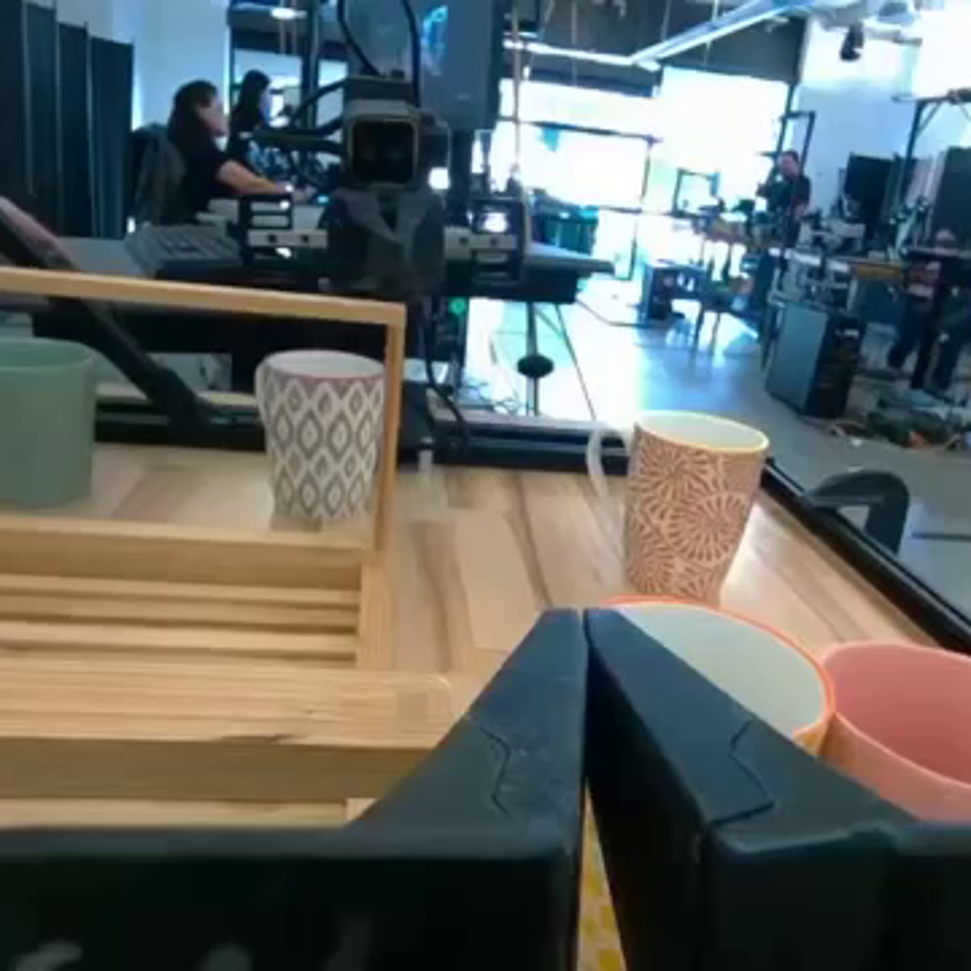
Prompt: Towing the orange-patterned mug at (694, 449) and the pink mug at (953, 737) away from the lens together, is the orange-patterned mug at (694, 449) the trailing one?
Response: No

Prompt: If the arm is centered on the orange-patterned mug at (694, 449) and needs to be centered on the pink mug at (953, 737), does it move right or left in the camera view?
Response: Right

Prompt: Looking at a see-through print of this image from the printed side, is the orange-patterned mug at (694, 449) to the left or right of the pink mug at (953, 737)?
Response: Left

Prompt: If this photo were rotated 180 degrees, which would then sit nearer the bottom edge, the pink mug at (953, 737) or the orange-patterned mug at (694, 449)?
Response: The orange-patterned mug

Prompt: If a sensor reports each object's distance from the lens in meters, which reading would be higher, the orange-patterned mug at (694, 449) or the pink mug at (953, 737)?
Response: The orange-patterned mug

